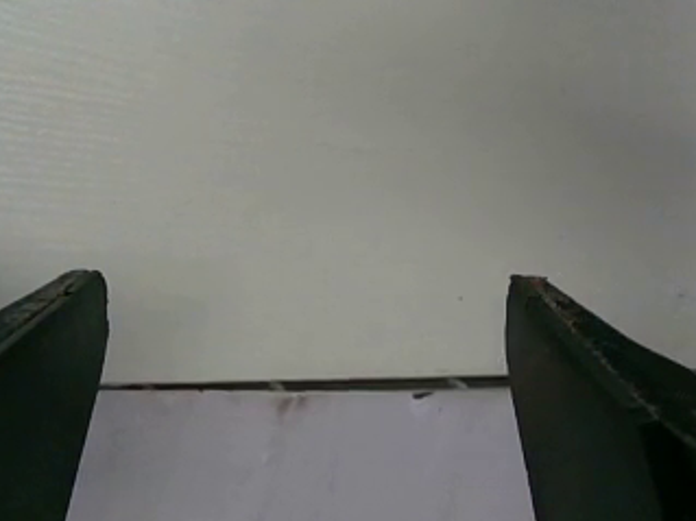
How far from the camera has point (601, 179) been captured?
402 millimetres

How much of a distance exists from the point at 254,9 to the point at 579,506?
0.719 feet

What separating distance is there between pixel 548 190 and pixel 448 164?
0.202 ft

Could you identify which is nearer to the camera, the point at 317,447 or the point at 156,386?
the point at 156,386

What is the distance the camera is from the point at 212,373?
317 mm

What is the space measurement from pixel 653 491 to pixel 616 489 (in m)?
0.01

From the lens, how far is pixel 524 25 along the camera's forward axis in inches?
13.76

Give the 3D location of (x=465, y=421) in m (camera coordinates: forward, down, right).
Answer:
(0.394, 0.072, 0.053)

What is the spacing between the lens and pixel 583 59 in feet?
1.23

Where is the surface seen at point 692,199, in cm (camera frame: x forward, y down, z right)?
(44.6, -3.2, 17.9)

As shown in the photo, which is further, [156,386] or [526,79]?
[526,79]

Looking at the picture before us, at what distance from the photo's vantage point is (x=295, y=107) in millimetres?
303

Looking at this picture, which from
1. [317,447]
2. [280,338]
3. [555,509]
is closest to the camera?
[555,509]

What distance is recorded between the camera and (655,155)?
0.42 meters

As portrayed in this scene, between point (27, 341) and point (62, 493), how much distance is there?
0.03m

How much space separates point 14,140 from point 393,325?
0.17 metres

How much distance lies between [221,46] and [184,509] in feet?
0.56

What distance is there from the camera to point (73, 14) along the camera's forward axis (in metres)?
0.25

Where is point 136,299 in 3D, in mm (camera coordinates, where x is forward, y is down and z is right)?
(291, 13, -72)

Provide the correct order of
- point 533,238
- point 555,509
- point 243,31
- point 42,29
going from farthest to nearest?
point 533,238 → point 243,31 → point 42,29 → point 555,509

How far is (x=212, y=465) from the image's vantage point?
1.070 feet

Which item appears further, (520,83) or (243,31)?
(520,83)

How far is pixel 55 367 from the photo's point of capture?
12.5 cm
